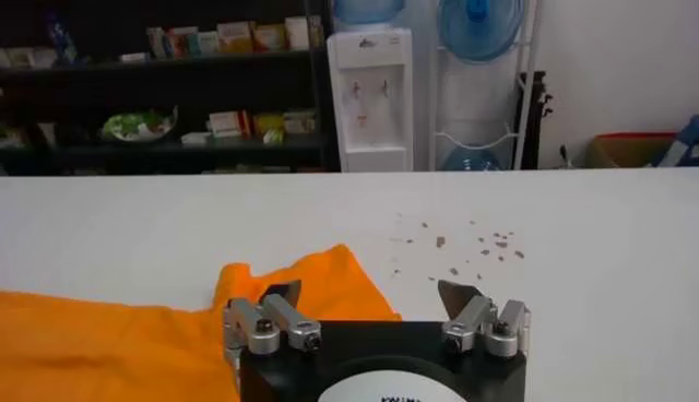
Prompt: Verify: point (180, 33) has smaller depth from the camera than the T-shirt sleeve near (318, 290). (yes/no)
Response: no

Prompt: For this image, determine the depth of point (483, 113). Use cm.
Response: 163.9

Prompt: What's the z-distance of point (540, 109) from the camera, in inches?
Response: 59.3

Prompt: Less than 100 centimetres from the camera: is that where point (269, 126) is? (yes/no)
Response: no

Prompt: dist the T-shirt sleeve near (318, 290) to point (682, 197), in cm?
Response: 38.3

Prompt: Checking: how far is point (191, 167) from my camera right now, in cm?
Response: 191.2

